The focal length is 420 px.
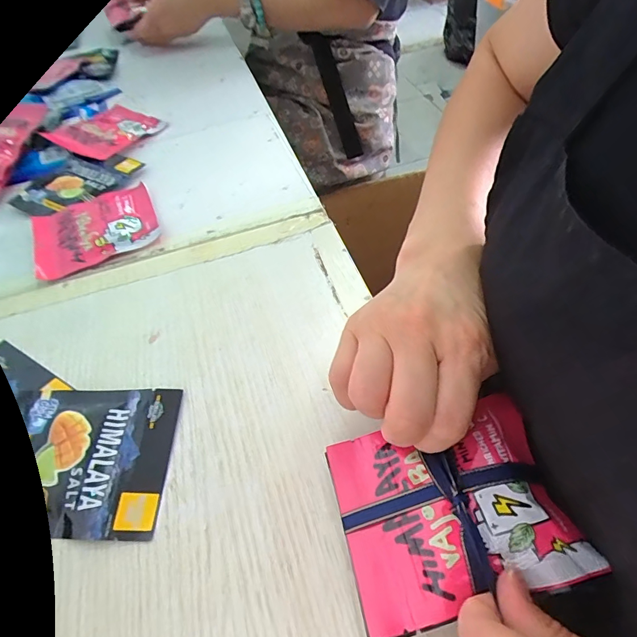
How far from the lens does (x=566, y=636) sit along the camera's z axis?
15.5 cm

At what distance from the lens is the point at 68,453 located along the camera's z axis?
247 mm

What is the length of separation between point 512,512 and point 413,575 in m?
0.05

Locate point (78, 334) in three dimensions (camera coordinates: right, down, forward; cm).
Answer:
(-18.2, 1.2, 31.4)

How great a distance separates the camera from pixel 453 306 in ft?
0.66

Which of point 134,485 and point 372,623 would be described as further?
point 134,485

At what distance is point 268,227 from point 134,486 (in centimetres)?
22.8

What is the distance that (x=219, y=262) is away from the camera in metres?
0.35

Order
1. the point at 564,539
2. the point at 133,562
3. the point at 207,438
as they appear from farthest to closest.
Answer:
the point at 207,438
the point at 133,562
the point at 564,539

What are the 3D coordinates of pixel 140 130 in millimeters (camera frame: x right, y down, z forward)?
(-206, -218, 481)

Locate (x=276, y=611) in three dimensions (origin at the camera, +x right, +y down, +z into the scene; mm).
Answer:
(-20, 142, 202)

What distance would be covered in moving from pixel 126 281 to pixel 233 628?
261 mm

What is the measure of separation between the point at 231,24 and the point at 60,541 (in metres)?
0.76

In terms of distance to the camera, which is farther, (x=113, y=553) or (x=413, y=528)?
(x=113, y=553)

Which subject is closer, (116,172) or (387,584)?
(387,584)

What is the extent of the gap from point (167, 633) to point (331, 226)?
0.972ft

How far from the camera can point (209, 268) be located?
34.3cm

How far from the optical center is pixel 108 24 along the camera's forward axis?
668 mm

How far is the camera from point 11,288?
34.9 centimetres

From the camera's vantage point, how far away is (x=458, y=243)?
246 mm

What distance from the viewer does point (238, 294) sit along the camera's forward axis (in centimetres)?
32.2

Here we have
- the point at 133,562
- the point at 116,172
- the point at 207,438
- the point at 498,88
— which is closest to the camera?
the point at 133,562

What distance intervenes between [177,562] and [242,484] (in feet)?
0.16
